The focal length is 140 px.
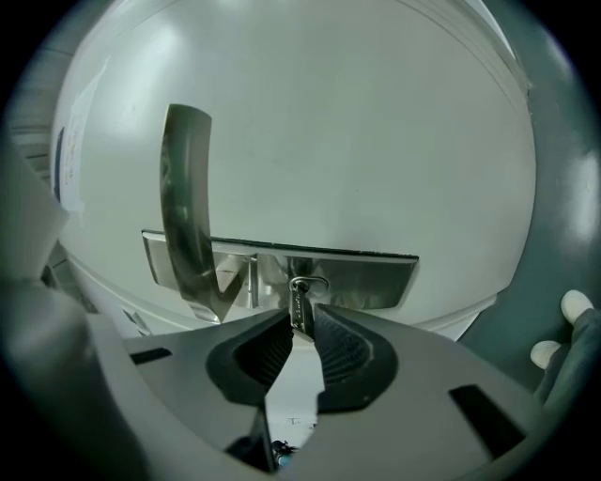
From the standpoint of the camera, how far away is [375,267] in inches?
5.98

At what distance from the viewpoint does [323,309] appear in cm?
9.6

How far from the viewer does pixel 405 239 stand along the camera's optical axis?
0.150 m

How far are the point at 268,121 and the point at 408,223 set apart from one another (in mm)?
185

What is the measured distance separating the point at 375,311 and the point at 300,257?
0.474 feet

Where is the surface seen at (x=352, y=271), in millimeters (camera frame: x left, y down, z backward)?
(-56, 38, -151)

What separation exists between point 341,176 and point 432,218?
134mm

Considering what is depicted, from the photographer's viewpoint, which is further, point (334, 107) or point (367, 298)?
point (367, 298)

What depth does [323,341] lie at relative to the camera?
9.4 centimetres

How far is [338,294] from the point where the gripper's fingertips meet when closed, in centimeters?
7.5

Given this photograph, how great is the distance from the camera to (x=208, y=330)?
0.060m

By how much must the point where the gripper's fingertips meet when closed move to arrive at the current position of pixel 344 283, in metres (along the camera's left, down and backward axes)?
(-0.055, -0.001, -0.048)

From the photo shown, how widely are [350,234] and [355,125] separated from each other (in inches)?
4.34

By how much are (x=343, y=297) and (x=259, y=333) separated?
0.121m

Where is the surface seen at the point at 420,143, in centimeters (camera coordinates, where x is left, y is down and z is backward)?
(-13.3, -10.7, -11.5)

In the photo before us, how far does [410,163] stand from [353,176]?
0.072 meters

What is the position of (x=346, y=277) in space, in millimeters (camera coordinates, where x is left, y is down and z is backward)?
(-50, 44, -153)

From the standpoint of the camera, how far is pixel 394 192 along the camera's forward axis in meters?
0.133

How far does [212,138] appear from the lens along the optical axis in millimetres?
111

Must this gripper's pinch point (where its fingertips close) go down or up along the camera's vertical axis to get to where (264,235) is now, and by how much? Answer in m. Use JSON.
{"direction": "up", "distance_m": 0.056}

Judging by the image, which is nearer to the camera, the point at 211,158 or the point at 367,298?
the point at 211,158

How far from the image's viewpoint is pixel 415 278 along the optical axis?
0.555 ft

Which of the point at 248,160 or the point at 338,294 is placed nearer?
the point at 248,160

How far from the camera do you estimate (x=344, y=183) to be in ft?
0.428

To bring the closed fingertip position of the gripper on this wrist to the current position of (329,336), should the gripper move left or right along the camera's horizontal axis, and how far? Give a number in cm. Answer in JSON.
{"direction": "right", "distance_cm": 2.6}
